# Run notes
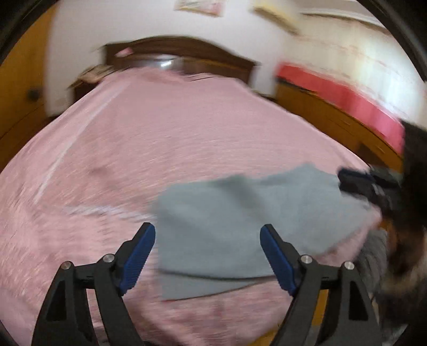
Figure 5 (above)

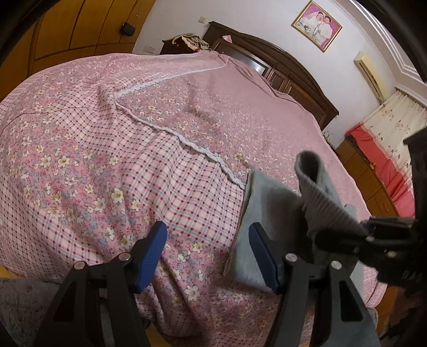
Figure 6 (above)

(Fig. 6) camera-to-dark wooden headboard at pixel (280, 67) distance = 171.7 centimetres
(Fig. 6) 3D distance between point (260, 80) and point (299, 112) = 60.5 centimetres
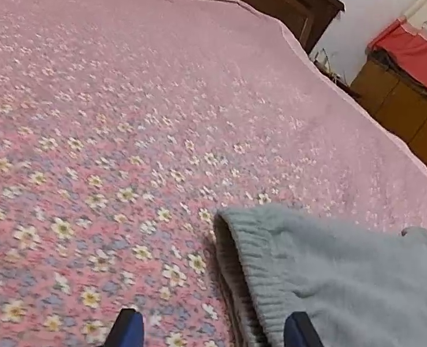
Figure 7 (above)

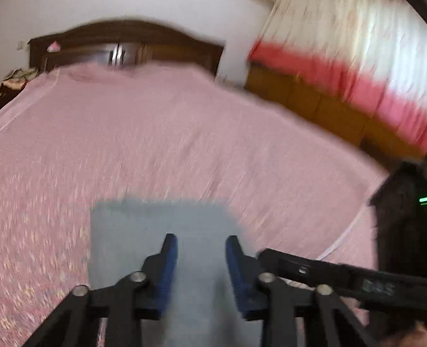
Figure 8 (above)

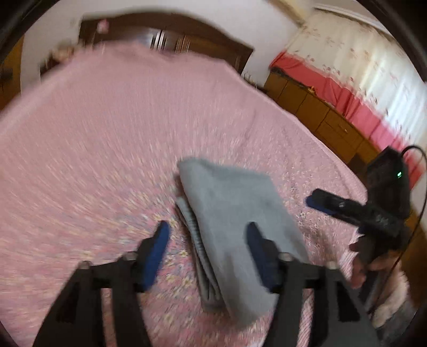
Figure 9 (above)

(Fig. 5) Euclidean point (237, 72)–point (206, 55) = 59.1 centimetres
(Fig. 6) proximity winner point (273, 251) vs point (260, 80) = Point (273, 251)
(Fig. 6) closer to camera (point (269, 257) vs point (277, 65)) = Point (269, 257)
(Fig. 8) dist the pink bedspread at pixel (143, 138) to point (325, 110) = 218.2 centimetres
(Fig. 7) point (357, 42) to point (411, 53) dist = 48.4 centimetres
